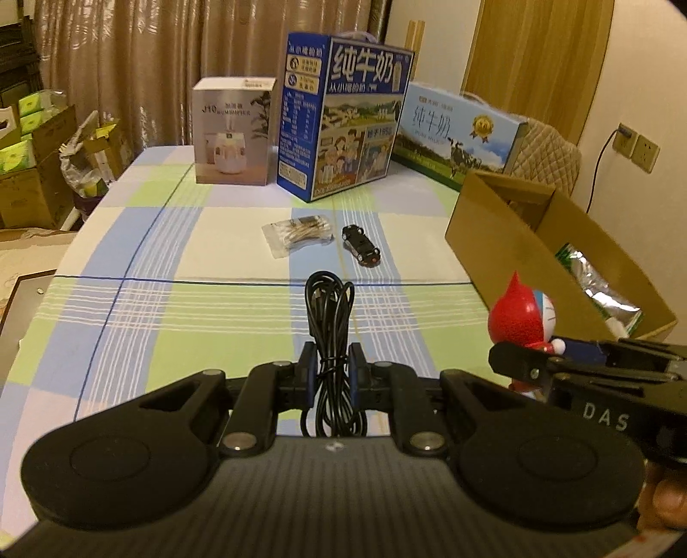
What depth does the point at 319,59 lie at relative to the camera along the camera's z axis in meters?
0.381

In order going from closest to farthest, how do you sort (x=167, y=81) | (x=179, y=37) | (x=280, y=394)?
(x=280, y=394), (x=179, y=37), (x=167, y=81)

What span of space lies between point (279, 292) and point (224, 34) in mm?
1408

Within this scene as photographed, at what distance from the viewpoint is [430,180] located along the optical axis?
691mm

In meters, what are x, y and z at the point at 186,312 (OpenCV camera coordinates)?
(-0.166, 0.045, 0.331)

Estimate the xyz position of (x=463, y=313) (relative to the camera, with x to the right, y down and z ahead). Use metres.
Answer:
(0.169, 0.055, 0.391)

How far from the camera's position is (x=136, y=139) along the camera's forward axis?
134.2 centimetres

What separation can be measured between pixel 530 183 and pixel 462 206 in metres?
0.146

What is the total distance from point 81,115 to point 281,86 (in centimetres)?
149.5

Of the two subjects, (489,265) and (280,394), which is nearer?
(280,394)

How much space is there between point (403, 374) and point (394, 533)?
0.060 m

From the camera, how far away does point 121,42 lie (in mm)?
983

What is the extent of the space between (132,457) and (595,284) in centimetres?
54.5

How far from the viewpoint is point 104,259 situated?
364 millimetres

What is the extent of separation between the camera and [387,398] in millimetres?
94

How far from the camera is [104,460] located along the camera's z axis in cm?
4.3

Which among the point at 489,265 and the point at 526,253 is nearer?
the point at 526,253

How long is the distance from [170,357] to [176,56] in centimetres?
151.1

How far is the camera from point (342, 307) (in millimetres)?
166

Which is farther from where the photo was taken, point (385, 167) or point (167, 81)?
point (167, 81)

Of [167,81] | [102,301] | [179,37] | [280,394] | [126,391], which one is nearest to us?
[280,394]

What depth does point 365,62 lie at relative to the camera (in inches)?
16.66

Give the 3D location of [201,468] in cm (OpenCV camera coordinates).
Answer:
(-2.5, 3.7, 4.8)
